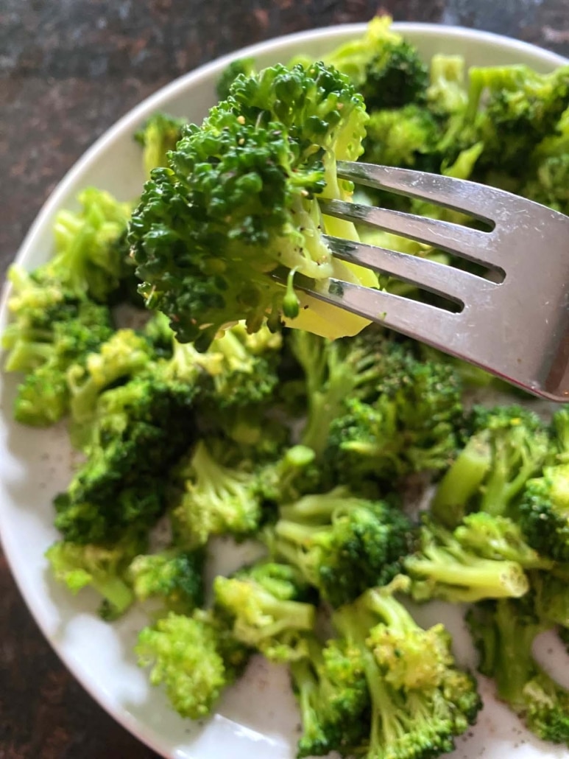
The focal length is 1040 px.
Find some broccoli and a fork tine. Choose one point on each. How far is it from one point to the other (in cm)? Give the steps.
Broccoli: pixel (252, 207), depth: about 13.1 cm
Fork tine: pixel (420, 230), depth: about 14.8 cm
Offset in the image plane: about 2.3 cm
Depth offset = 14.8 - 13.1 = 1.7 cm
Distance = sqrt(offset in the image plane^2 + depth offset^2) = sqrt(2.3^2 + 1.7^2) = 2.9 cm
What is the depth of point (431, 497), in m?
0.182
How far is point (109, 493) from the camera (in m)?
0.183
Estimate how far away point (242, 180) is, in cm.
12.8
